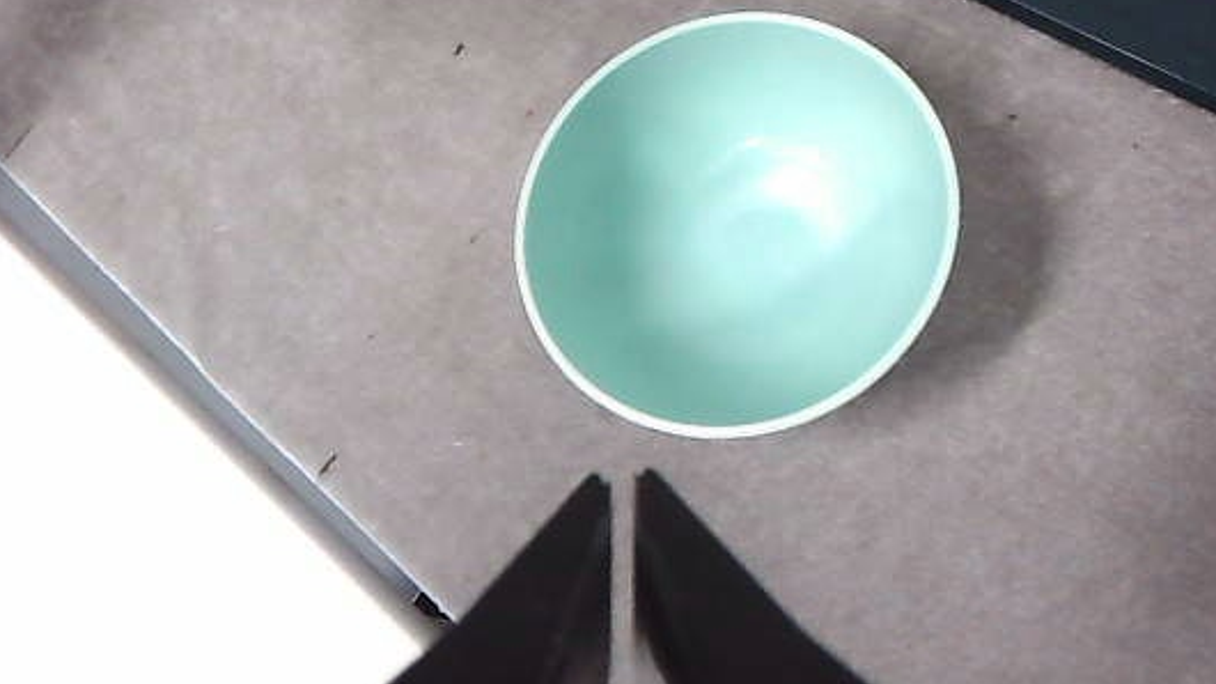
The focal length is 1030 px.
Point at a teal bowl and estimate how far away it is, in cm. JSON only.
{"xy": [737, 221], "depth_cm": 33.2}
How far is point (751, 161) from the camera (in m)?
0.332
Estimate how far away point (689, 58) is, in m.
0.313
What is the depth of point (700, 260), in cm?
33.2
